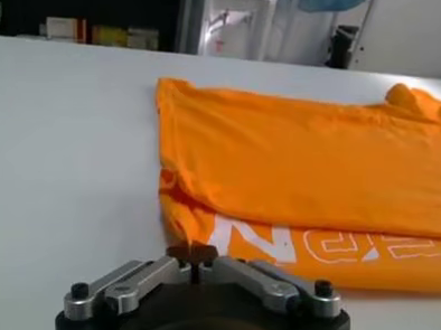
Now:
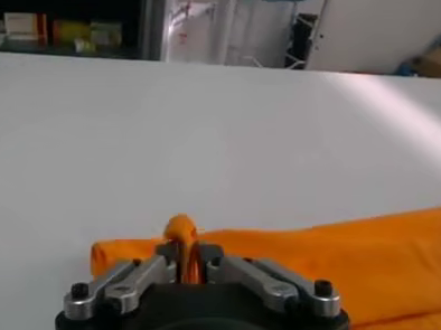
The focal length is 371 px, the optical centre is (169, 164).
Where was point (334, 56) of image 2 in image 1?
[374, 70]
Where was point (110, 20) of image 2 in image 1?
[147, 27]
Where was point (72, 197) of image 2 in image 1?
[105, 168]
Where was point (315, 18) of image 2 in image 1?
[355, 30]
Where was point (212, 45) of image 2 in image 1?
[248, 53]
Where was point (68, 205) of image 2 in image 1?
[102, 175]
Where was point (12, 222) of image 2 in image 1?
[46, 186]
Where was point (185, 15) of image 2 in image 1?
[222, 22]
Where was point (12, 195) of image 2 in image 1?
[47, 162]
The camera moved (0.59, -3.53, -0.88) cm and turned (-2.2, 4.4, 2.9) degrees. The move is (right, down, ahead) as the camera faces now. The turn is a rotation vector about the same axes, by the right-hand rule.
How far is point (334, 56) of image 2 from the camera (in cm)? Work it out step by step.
Match in image 1: (374, 70)
Lens distortion: small
Without the rotation = (374, 70) rotated by (2.2, -4.4, -2.9) degrees = (335, 49)
Shift in y = 49 - 56 = -7 px, too small to triangulate
Estimated depth ≈ 207.4 cm
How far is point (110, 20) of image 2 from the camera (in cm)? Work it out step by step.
Match in image 1: (147, 27)
Lens distortion: small
Without the rotation = (147, 27) rotated by (2.2, -4.4, -2.9) degrees = (110, 11)
Shift in y = 11 - 20 = -9 px, too small to triangulate
Estimated depth ≈ 174.6 cm
